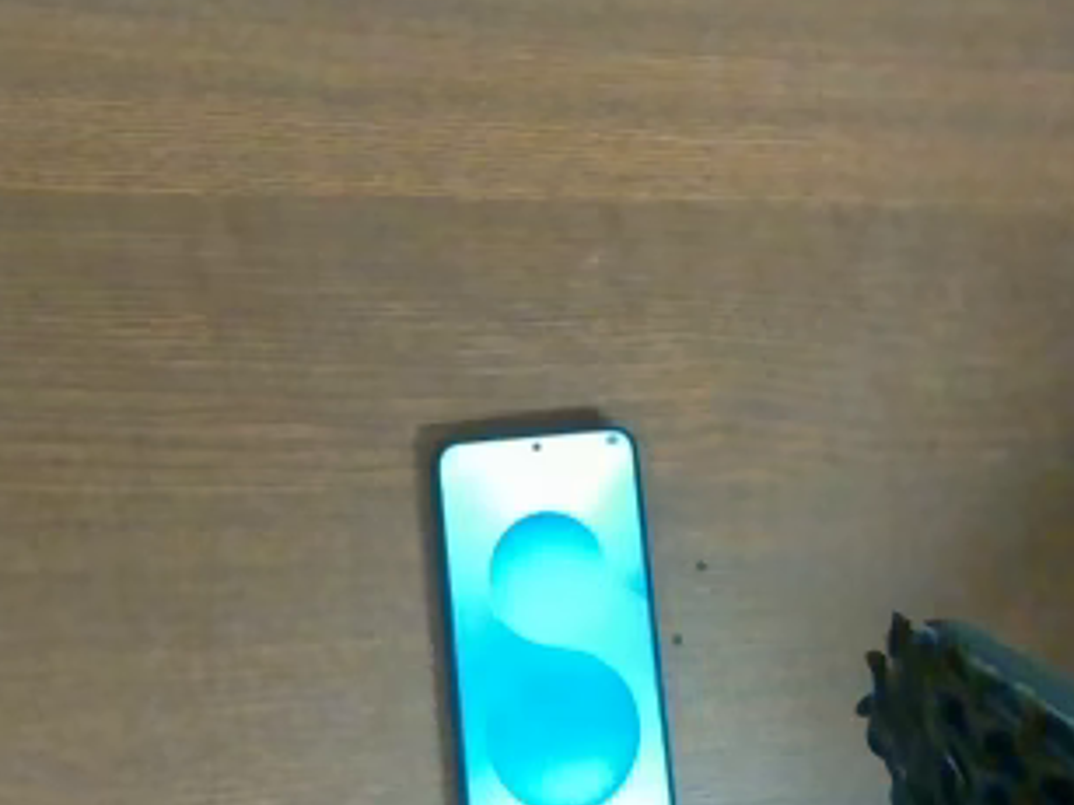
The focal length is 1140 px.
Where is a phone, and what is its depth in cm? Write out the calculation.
Location: (540, 512)
Opposite edges: (454, 674), (656, 654)
Apparent span = √((656 − 454)² + (674 − 654)²) = 203 px
Actual span ≈ 7.3 cm
Distance = focal length × actual span ÷ apparent span = 1140 × 7.3 ÷ 203 = 41.0 cm
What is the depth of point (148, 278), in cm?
40.0
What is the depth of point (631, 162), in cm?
44.3
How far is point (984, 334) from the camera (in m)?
0.46
